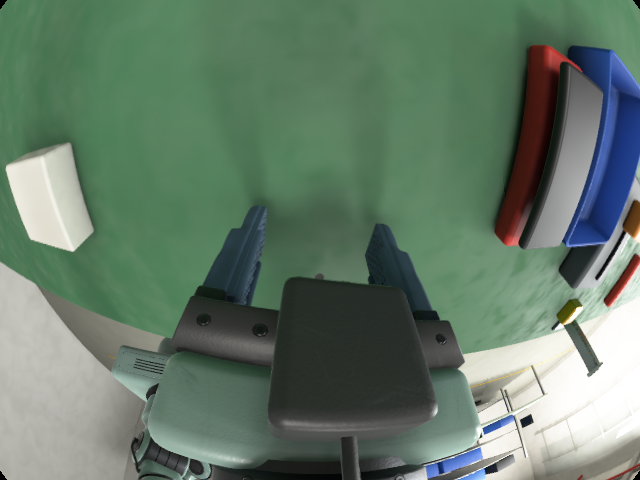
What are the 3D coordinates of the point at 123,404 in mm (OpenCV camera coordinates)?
(-4810, 4027, 3369)

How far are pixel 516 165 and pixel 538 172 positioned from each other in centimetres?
2.0

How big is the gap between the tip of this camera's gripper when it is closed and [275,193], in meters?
0.040

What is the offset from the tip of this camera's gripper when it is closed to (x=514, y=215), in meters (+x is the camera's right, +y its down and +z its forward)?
(0.157, -0.014, -0.012)

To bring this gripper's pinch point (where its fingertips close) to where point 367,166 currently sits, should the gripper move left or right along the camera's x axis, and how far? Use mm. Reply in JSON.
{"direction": "right", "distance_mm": 32}

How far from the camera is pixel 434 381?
0.186ft

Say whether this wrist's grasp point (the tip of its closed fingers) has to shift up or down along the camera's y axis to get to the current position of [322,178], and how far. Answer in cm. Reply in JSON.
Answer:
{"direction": "up", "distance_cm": 3.6}

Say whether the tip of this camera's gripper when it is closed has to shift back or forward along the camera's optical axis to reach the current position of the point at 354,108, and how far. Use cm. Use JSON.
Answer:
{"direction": "back", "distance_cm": 3.0}

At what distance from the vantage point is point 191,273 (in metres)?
0.205

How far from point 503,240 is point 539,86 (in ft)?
0.426

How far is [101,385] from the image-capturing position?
111.18 inches

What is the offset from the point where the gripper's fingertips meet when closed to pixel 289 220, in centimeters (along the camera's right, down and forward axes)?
(-2.2, -0.9, 1.5)

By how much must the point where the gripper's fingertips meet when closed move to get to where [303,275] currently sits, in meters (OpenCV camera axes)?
(-0.014, 0.036, 0.046)

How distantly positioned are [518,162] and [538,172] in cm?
1.9

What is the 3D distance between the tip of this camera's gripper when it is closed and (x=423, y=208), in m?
0.082

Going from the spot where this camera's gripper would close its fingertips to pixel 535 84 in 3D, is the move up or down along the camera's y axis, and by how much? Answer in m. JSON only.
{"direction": "up", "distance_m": 0.105}

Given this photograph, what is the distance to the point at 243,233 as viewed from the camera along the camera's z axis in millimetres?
118

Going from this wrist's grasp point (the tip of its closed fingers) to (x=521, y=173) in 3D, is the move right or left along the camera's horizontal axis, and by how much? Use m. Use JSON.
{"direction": "right", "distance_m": 0.156}

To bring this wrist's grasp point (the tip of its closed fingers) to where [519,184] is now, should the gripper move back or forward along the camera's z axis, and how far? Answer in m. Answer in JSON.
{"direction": "back", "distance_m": 0.023}

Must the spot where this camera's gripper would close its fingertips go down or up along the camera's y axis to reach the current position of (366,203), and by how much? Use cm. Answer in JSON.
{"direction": "up", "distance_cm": 2.1}
